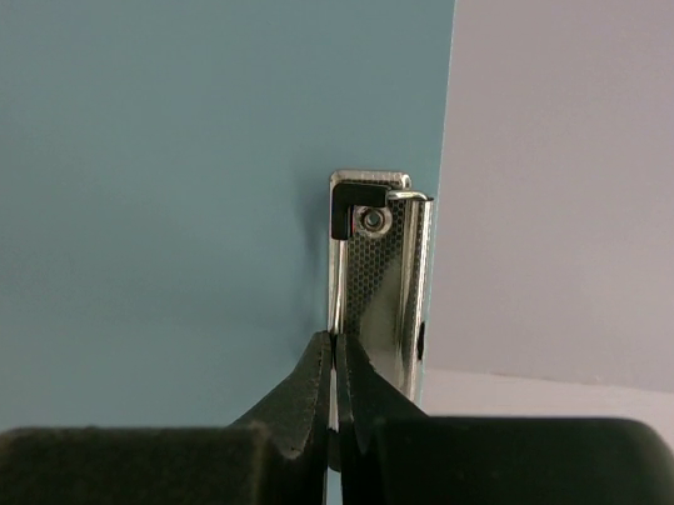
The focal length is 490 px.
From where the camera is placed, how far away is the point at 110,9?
12.9 centimetres

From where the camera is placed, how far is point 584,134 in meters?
0.41

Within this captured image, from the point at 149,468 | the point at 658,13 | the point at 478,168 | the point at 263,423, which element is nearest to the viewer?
the point at 149,468

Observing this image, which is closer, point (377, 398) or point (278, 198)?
point (377, 398)

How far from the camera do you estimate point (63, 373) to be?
0.546 ft

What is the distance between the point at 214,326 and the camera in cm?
15.6

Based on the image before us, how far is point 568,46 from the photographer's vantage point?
386mm

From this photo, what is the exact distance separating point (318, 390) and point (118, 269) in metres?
0.09

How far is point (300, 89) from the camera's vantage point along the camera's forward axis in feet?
0.43

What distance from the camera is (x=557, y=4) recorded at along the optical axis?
376 mm

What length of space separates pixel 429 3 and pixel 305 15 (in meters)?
0.03

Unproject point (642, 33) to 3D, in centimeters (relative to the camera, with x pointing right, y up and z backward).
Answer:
(22.9, 16.5, -37.1)

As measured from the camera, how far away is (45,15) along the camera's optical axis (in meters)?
0.13

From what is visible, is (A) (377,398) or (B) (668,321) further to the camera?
(B) (668,321)

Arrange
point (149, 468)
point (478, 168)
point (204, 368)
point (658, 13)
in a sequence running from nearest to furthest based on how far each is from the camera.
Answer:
point (149, 468), point (204, 368), point (658, 13), point (478, 168)

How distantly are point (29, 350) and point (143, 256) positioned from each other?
0.06 meters

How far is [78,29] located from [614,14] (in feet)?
1.26

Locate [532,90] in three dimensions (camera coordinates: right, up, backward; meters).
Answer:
(0.160, 0.133, -0.406)

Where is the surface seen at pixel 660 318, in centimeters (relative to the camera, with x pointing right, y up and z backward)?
(31.8, -6.4, -47.5)

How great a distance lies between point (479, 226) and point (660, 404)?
0.28 metres

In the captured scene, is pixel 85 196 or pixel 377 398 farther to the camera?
pixel 85 196

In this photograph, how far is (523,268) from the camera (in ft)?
1.58

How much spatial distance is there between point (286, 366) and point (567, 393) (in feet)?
1.53
